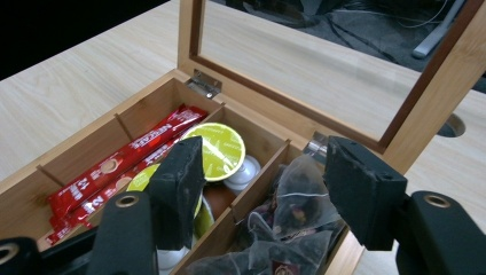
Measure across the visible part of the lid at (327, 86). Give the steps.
Real span ≈ 17.5 cm
Opposite edges: (221, 86), (471, 86)
Span in the image = 471 − 221 = 250 px
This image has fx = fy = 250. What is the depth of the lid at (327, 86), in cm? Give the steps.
Distance from the camera = focal length × real span / span in the image = 250 × 17.5 / 250 = 17.5 cm
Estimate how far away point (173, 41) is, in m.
0.437
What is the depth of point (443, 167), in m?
0.261
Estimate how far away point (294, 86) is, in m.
0.202
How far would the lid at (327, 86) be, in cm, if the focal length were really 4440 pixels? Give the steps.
Distance from the camera = focal length × real span / span in the image = 4440 × 17.5 / 250 = 310.8 cm
